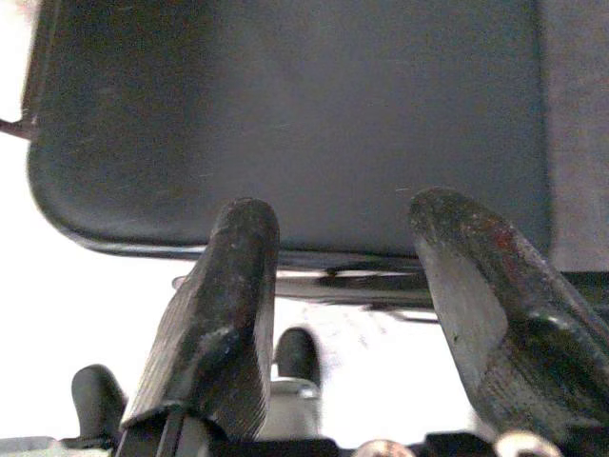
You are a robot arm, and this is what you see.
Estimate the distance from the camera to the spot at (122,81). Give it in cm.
Roughly 28.6 centimetres from the viewpoint.
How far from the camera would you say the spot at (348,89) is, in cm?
The camera is 28.6 centimetres from the spot at (348,89).
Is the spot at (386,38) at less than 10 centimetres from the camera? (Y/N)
N.
